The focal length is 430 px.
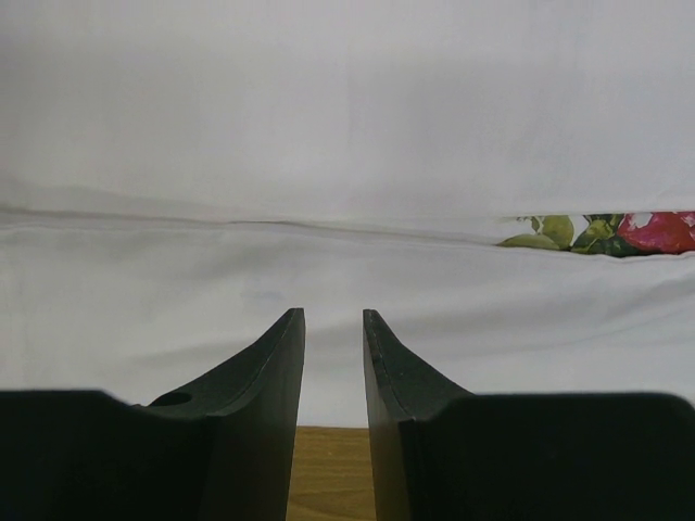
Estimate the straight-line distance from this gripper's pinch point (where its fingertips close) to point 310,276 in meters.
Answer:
0.057

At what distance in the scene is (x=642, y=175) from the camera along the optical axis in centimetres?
18.9

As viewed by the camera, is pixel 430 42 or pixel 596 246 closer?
pixel 430 42

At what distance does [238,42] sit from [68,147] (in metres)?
0.087

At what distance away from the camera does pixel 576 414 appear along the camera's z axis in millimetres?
33

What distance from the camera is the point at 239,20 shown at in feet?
0.556

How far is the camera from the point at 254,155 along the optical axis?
0.186 metres

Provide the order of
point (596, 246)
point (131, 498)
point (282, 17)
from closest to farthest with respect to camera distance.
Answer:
point (131, 498) < point (282, 17) < point (596, 246)

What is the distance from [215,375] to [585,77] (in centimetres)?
18.6

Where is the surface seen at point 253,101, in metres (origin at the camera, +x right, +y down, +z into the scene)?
(-0.041, -0.069, 0.179)

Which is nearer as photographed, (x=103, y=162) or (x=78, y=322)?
(x=103, y=162)

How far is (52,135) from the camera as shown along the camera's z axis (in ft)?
0.596

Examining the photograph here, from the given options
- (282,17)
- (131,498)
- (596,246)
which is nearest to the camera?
(131,498)

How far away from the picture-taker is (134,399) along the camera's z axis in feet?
0.728

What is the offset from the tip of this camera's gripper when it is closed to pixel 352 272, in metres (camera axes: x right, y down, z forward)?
(0.007, -0.015, 0.053)

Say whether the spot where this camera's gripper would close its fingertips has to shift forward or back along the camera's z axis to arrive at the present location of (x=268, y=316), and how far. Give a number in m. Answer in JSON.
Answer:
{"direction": "forward", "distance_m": 0.059}

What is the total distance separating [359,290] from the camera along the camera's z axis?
20.5cm

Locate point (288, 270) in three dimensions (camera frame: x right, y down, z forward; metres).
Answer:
(-0.029, 0.002, 0.201)

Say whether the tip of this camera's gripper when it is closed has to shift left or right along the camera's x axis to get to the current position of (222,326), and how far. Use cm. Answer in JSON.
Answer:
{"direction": "left", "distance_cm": 5.7}

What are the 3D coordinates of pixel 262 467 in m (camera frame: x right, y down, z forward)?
(-0.017, 0.038, 0.080)

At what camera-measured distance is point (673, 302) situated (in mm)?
206

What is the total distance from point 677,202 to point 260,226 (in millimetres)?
192

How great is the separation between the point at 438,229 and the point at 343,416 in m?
0.111

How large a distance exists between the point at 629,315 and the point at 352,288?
5.44 inches

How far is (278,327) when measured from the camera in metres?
0.124

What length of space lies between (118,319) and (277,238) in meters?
0.090

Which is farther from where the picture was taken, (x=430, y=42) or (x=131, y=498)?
(x=430, y=42)
